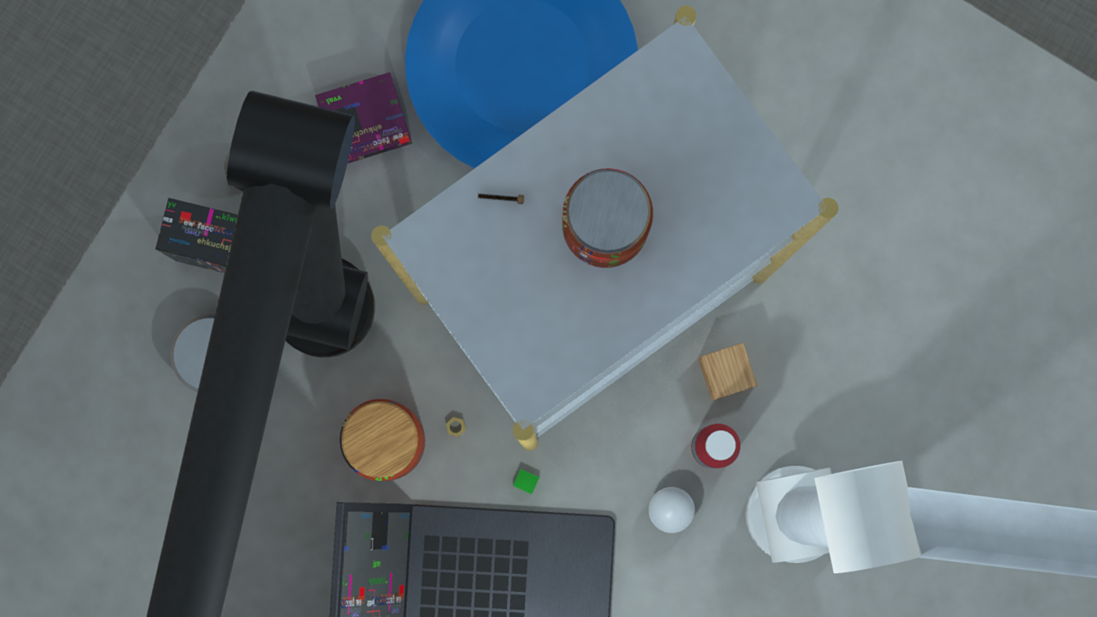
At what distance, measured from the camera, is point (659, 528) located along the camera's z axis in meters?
2.793

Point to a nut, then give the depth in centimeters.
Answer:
[450,423], 282.2 centimeters

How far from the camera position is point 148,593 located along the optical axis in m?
2.820

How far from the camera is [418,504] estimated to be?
2.816 metres

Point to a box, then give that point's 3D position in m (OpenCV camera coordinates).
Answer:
(371, 114), at (-0.190, -0.208, 2.827)

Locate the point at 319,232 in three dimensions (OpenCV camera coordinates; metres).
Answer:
(-0.208, -0.069, 2.390)

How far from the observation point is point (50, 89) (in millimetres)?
3677

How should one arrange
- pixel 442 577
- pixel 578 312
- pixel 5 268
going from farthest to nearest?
pixel 5 268 → pixel 442 577 → pixel 578 312

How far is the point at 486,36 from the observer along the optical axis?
9.367ft

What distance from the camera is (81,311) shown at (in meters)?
2.840

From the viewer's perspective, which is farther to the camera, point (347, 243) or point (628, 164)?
point (347, 243)

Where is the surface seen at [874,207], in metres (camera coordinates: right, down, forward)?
(0.352, -0.109, 2.847)

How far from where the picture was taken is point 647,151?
84.11 inches

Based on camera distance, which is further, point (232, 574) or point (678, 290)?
point (232, 574)

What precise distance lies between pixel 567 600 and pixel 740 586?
186mm

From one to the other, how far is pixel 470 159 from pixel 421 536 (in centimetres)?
40.7

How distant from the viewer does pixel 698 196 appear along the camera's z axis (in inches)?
84.01

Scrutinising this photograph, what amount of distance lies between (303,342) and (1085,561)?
0.883 meters

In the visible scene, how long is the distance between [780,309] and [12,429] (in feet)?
2.741
